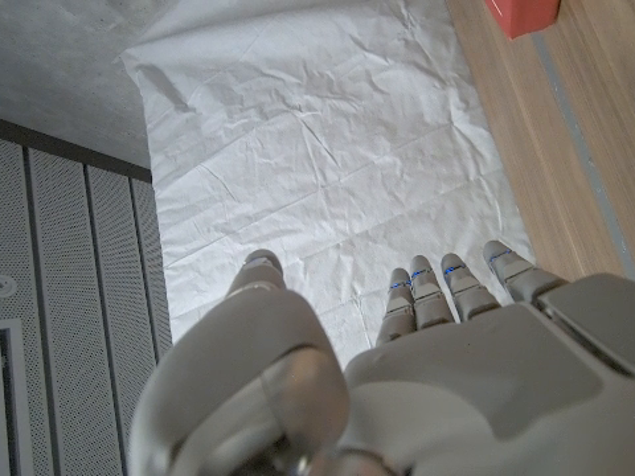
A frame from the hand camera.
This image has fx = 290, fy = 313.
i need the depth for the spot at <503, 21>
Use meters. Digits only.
0.253
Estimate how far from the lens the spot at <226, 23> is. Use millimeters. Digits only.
828
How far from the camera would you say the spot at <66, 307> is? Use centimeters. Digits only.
130.6
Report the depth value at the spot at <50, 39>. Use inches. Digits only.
42.1
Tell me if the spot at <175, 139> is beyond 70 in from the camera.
No.
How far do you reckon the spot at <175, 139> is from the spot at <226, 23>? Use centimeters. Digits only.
31.2
